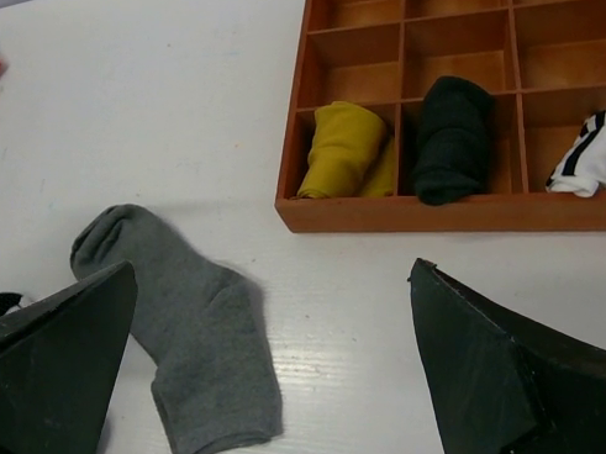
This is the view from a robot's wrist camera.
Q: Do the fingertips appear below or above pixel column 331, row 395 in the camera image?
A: above
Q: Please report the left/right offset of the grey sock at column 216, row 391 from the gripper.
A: 4.7 centimetres to the left
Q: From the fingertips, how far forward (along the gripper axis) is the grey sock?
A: 4.6 centimetres
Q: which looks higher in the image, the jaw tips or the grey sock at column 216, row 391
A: the jaw tips
